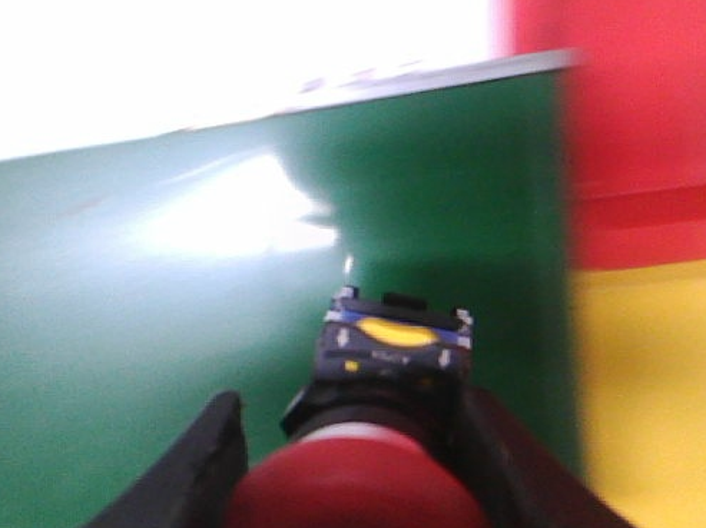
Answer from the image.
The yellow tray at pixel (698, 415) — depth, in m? 0.271 m.
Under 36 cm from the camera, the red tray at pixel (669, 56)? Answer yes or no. Yes.
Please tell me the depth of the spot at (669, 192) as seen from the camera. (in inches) 10.1 in.
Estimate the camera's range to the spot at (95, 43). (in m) 0.264 m.
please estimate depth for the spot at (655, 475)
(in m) 0.274 m.
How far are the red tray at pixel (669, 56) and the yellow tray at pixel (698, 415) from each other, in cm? 13.5 cm.
